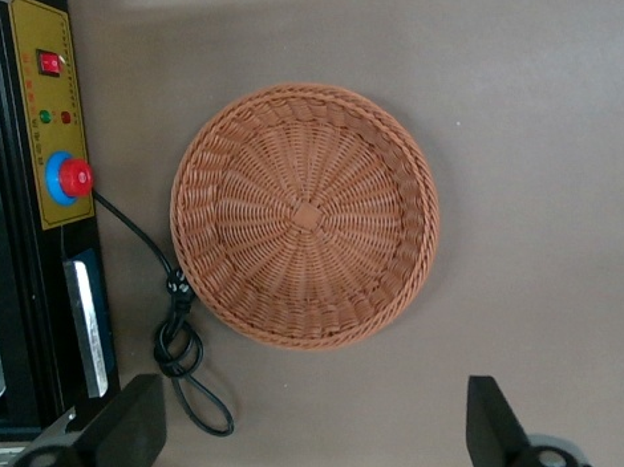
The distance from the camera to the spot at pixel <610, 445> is 61.9cm.
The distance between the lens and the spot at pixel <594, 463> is 62.6cm.
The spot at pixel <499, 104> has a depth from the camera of 55.8cm.
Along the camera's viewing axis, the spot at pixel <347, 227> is 59.4cm out.
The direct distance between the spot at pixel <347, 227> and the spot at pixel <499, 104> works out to 22.2cm.
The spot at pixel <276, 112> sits 56.1cm from the camera.
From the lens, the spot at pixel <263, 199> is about 60.2cm away.
